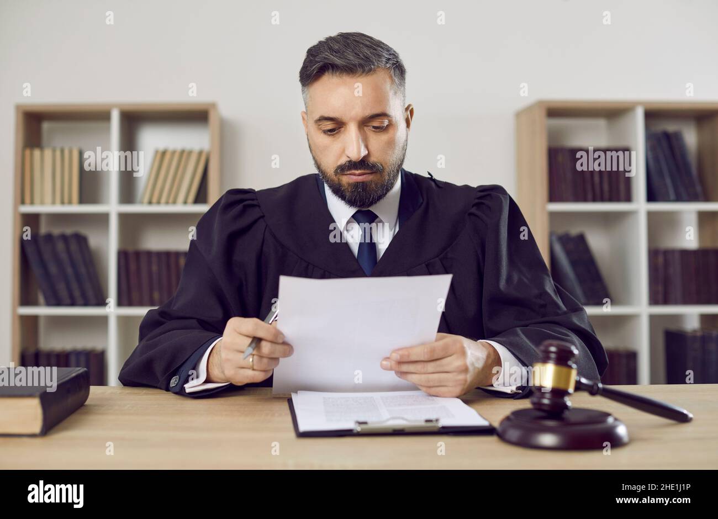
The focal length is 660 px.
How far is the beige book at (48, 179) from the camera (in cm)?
354.9
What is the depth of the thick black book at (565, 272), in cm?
362.9
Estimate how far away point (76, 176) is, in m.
3.56
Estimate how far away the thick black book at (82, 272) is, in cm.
355.7
